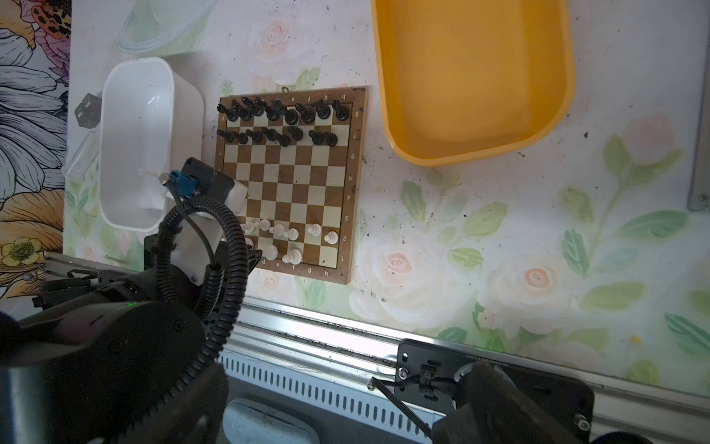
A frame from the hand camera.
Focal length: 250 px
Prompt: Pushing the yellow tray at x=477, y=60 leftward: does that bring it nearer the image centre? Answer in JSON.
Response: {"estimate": "yes"}

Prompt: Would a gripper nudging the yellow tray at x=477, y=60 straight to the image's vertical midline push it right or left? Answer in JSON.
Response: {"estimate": "left"}

